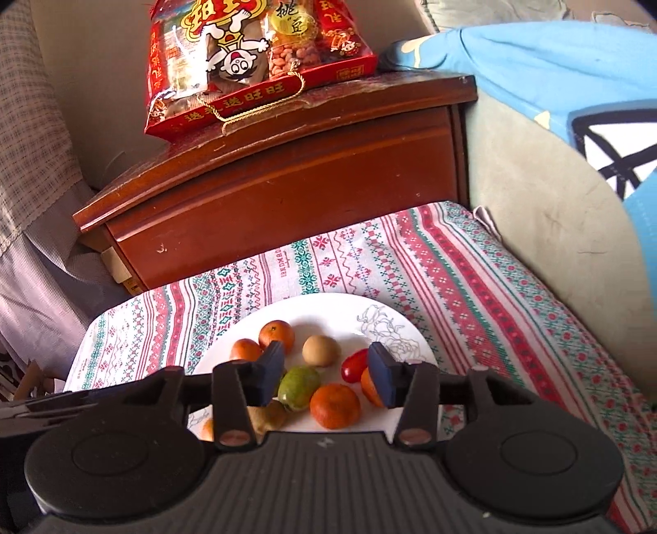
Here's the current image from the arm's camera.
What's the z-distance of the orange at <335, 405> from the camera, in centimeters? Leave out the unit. 18.3
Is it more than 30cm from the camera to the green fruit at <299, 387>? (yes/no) no
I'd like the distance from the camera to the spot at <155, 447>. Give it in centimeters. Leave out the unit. 4.8
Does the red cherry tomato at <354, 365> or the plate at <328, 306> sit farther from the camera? plate
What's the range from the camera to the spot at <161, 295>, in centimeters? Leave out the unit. 35.1
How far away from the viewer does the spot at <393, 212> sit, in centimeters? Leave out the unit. 35.1
